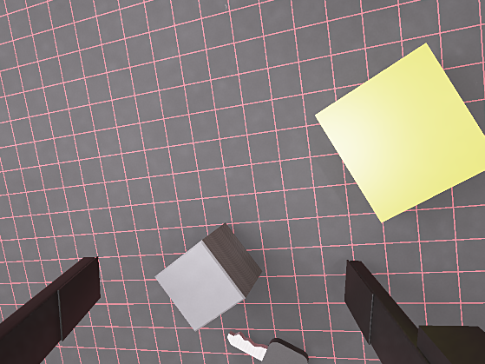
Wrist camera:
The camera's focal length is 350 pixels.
Quick one: fingertip distance to the key? (Unit: centimeters)

5.3 centimetres

How far is the block at (407, 135) from my fingertips? (Unit: centimeters)

9.5 centimetres

What is the spot at (229, 115)'s position relative to the fingertips, in the tool frame? (Unit: centimeters)

right: 0.3 centimetres, up: 7.1 centimetres and forward: 2.0 centimetres

Along the gripper's forward direction, how far do the fingertips have left to the spot at (311, 263)? (Unit: centimeters)

0.9 centimetres

How far away is the spot at (311, 268) from the hand's fingertips? (Unit: centimeters)

4.1 centimetres

Relative to my gripper, is the spot at (311, 263) on the left or the right?

right

How far must the fingertips go to be at the cube at (210, 277)? (Unit: centimeters)

1.1 centimetres

